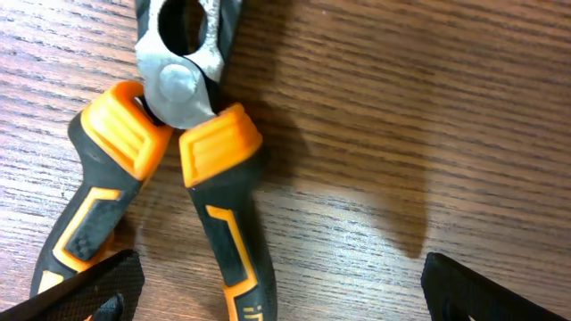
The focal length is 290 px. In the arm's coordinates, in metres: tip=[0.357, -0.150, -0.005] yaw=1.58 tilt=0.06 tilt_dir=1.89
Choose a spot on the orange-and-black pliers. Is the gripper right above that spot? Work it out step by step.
Orange-and-black pliers: at (119, 132)
Where the gripper would land: (282, 265)
Gap right in the image ~ -0.037 m
Gap up in the image ~ 0.050 m
Image right, in the arm's axes = (cos(yaw), sin(yaw)) = (cos(1.58), sin(1.58)) = (-0.009, 1.000)
Image up, in the arm's axes = (-sin(yaw), cos(yaw)) = (-1.000, -0.009)
Move = gap right * image right + gap up * image up = -0.037 * (-0.009, 1.000) + 0.050 * (-1.000, -0.009) = (-0.050, -0.037) m
Target = tip + move = (0.357, -0.150) + (-0.050, -0.037) = (0.307, -0.187) m
Length of the move = sqrt((-0.050)**2 + (-0.037)**2) = 0.062 m
Lined up (within 0.02 m)? 0.062 >= 0.02, so no
